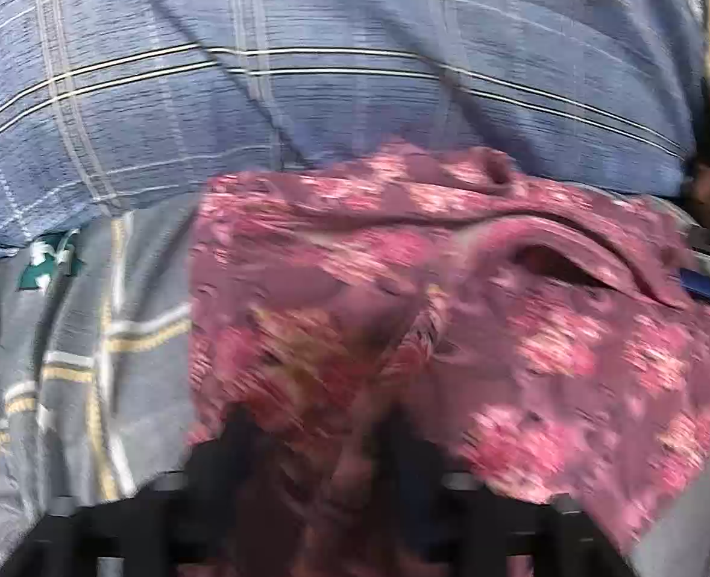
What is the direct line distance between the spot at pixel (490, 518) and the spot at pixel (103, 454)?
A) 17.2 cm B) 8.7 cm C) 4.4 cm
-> A
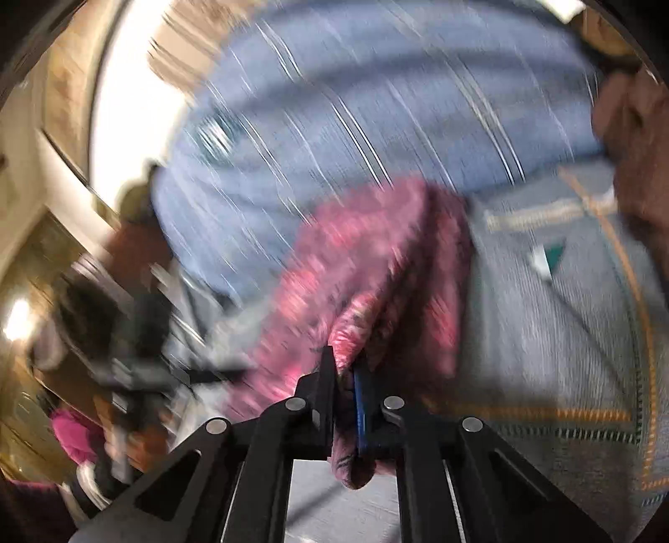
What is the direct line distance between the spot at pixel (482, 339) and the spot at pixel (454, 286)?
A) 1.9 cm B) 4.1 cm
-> B
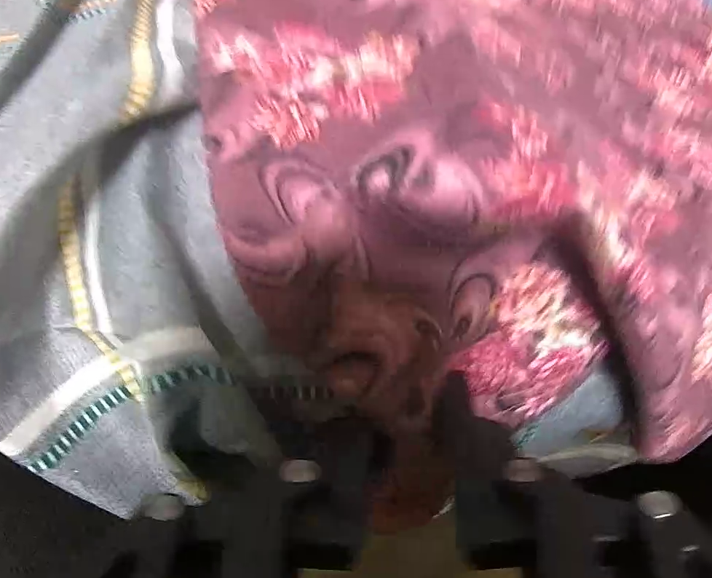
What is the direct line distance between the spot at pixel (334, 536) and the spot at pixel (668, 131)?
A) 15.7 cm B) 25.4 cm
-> B
